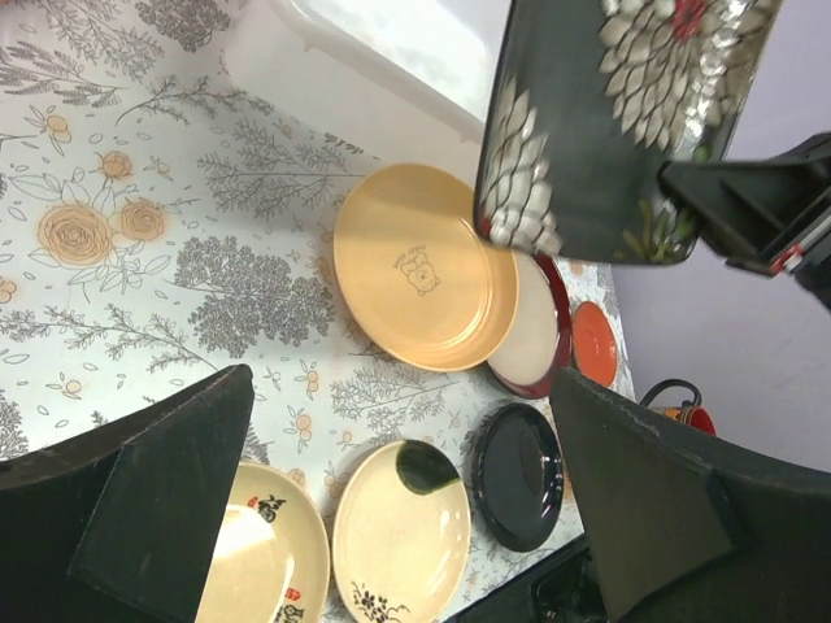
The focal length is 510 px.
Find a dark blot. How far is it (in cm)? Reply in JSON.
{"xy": [425, 470], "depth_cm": 45.1}
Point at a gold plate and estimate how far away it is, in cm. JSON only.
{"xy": [431, 292], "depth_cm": 48.6}
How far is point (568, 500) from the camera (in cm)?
60.7
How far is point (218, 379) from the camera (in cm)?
12.6
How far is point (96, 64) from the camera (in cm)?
33.5
